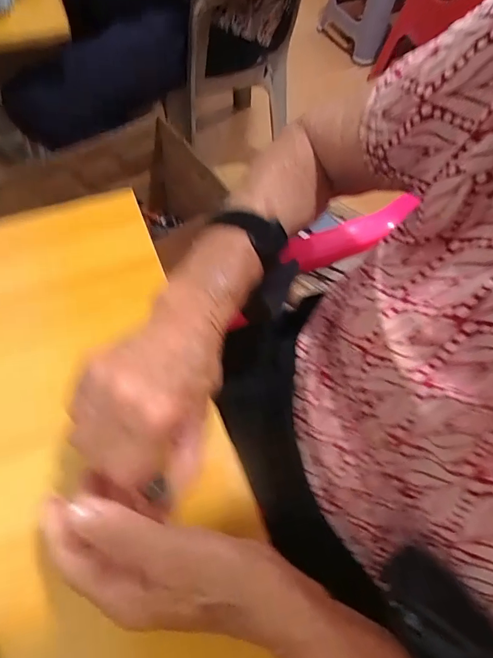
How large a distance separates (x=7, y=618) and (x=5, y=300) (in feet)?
0.841

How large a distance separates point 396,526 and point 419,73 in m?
0.300

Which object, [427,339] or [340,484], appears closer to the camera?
[427,339]

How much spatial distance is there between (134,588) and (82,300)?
0.259 metres

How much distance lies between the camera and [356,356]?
314 millimetres

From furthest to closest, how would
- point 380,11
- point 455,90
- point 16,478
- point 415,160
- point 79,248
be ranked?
point 380,11 → point 79,248 → point 16,478 → point 415,160 → point 455,90

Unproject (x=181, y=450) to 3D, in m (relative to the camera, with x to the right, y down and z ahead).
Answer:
(-0.042, 0.077, 0.269)

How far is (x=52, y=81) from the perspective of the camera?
807mm

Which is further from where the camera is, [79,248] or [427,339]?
[79,248]

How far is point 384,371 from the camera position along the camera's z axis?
11.54 inches

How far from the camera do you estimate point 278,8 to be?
0.825 metres

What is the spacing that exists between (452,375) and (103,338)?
27.7 centimetres

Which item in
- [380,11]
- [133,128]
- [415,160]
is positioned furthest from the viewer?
[380,11]

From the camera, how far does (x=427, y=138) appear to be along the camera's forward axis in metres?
0.272

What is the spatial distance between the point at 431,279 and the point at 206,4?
28.46 inches

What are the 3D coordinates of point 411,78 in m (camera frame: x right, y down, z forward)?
(0.106, -0.163, 0.274)

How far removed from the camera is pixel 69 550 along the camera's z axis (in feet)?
0.809

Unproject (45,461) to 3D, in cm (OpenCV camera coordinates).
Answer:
(-15.9, 10.4, 32.4)

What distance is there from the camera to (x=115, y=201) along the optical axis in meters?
0.453

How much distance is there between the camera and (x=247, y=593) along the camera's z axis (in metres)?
0.219

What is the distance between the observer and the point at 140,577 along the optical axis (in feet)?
0.725

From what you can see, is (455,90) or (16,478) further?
(16,478)

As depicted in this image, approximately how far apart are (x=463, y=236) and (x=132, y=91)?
2.903ft
